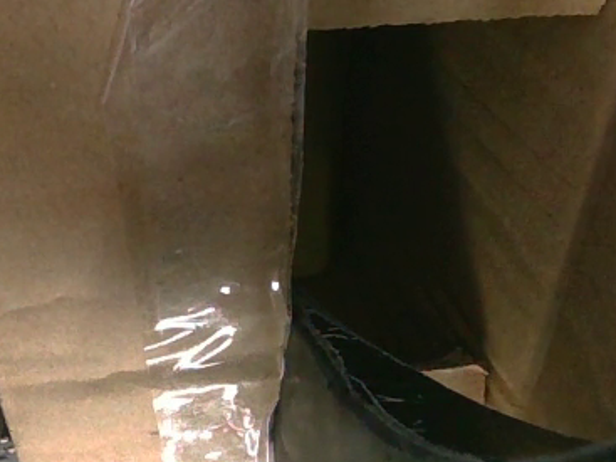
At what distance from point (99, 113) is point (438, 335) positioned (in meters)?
0.122

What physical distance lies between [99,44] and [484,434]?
0.057 meters

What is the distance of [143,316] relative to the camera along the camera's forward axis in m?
0.105

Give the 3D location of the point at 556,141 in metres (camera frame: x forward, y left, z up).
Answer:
(0.144, -0.044, 0.017)

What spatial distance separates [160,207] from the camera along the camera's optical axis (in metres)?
0.094

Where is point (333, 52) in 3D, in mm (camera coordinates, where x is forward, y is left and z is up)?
(221, -7, 53)

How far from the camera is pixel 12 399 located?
0.360ft

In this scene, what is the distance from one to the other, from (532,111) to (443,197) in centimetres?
3.7

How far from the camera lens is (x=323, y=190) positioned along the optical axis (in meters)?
0.243

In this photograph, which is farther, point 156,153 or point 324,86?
point 324,86

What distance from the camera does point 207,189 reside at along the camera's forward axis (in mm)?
95

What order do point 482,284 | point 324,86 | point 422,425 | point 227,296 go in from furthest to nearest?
point 324,86
point 482,284
point 227,296
point 422,425

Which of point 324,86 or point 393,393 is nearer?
point 393,393

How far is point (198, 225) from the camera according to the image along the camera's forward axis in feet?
0.321

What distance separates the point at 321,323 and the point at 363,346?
1.1 cm

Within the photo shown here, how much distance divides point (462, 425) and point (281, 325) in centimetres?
4.1

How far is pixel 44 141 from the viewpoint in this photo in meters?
0.084

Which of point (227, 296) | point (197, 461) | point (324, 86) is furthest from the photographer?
point (324, 86)

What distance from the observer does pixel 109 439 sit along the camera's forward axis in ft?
0.395

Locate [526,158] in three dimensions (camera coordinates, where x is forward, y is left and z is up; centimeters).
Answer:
(15.3, -4.1, 1.4)

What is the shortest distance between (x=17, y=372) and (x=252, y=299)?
38 millimetres

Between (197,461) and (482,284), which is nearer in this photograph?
(197,461)

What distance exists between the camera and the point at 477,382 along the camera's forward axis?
169 mm
